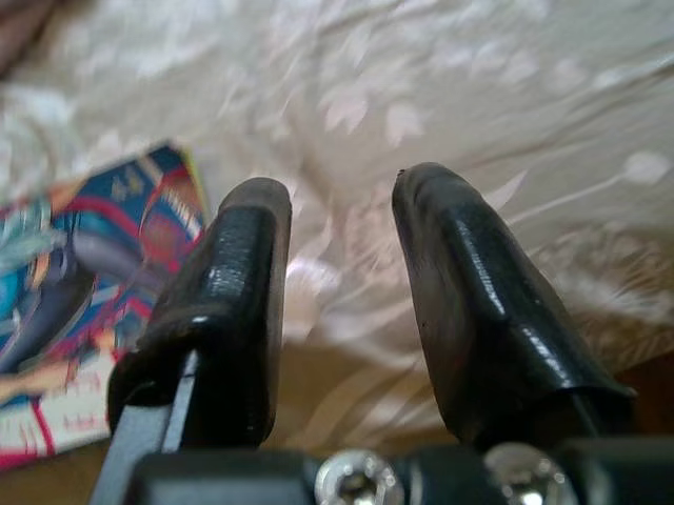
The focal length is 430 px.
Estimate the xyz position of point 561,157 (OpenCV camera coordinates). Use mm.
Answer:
(127, -54, 235)

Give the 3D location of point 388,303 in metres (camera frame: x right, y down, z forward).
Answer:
(0.027, 0.026, 0.215)

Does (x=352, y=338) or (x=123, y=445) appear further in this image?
(x=352, y=338)

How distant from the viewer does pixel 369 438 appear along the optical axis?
218mm

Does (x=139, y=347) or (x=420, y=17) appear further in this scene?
(x=420, y=17)

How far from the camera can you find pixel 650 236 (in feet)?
0.726

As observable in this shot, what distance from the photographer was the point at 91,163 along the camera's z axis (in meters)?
0.258

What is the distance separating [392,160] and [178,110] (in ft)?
0.463

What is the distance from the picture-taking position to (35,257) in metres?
0.224

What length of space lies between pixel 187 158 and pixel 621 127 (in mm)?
244

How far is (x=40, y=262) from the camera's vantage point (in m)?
0.223

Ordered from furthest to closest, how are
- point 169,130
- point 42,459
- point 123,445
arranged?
point 169,130 → point 42,459 → point 123,445

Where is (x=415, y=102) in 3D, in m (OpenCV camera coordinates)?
(0.049, -0.093, 0.257)

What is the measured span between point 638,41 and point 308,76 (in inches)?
8.13

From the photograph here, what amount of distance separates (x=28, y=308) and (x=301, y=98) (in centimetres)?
19.2

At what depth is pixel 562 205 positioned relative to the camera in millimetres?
225

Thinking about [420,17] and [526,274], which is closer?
[526,274]

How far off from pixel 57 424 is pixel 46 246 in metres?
0.092

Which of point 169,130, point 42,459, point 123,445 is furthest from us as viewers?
point 169,130

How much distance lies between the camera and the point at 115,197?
228 millimetres

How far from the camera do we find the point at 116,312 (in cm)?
21.0

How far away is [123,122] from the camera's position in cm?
26.9

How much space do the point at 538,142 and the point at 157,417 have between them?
24.2 centimetres
